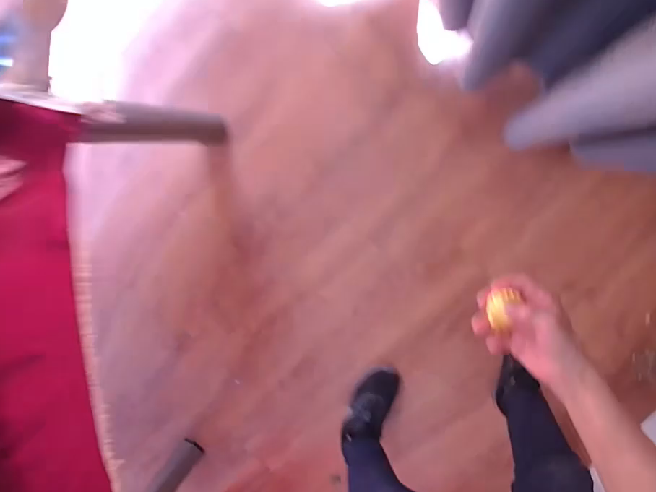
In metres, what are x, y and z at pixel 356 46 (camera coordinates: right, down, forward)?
(0.046, -0.412, 0.855)

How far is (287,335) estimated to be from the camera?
1.009 meters

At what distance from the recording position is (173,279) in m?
1.038

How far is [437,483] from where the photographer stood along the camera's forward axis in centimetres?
99.2

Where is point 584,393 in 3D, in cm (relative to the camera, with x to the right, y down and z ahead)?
(24.9, 15.2, 37.2)

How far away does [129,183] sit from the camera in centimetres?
100.4

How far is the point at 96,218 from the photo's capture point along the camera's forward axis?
1.043 metres

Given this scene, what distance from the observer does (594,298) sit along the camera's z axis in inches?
32.51

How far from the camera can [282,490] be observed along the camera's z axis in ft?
3.722

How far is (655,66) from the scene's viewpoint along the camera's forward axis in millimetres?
208

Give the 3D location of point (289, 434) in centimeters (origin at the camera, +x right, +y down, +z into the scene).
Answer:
(-11.9, 49.4, 110.3)

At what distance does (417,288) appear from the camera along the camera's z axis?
916mm

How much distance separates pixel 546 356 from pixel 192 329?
2.855 ft

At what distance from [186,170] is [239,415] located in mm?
633
